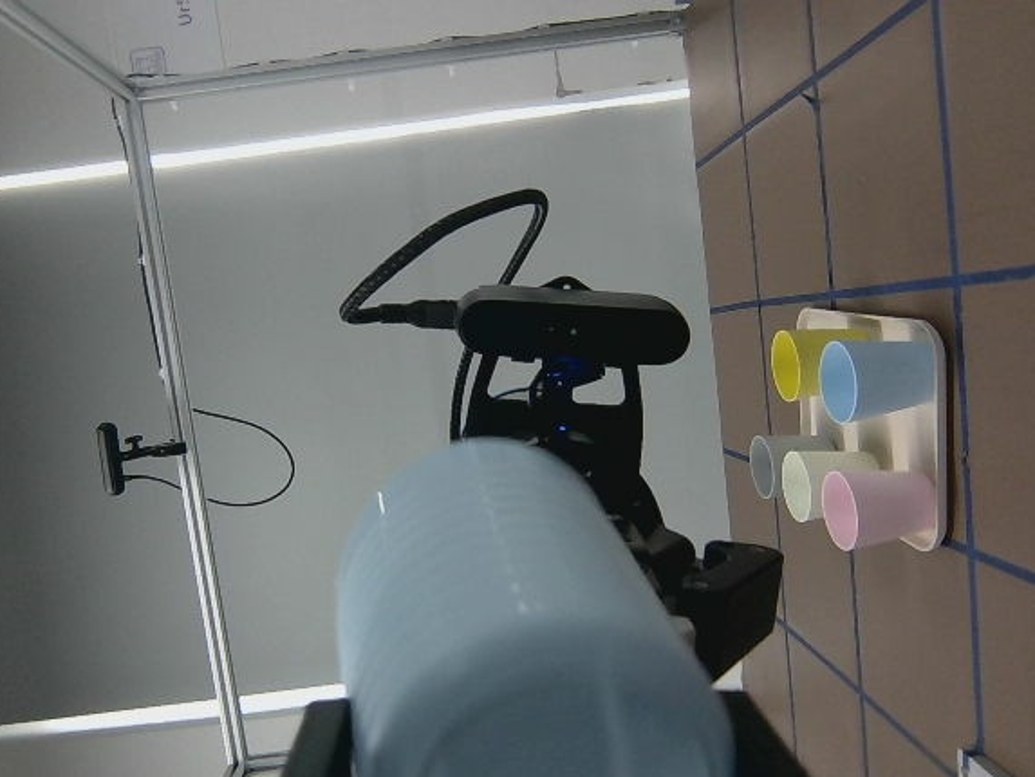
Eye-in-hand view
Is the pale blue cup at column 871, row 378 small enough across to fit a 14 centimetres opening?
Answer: Yes
